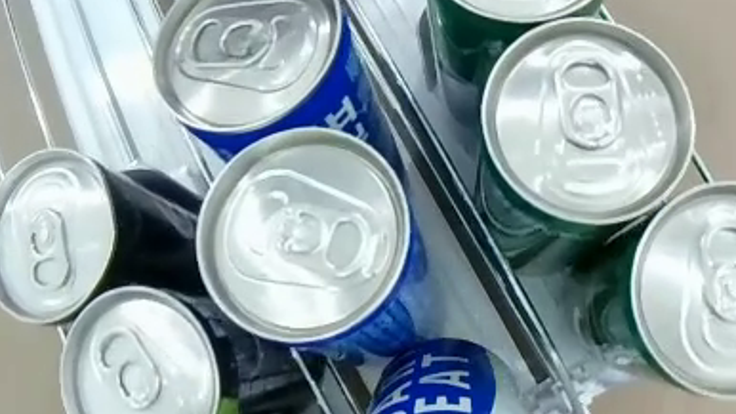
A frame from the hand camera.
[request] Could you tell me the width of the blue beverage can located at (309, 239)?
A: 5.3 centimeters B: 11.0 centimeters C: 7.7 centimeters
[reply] A
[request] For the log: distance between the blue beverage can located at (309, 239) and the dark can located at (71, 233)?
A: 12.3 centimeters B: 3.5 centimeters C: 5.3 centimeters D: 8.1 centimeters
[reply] D
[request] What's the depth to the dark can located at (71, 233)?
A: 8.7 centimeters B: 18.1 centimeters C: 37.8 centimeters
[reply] B
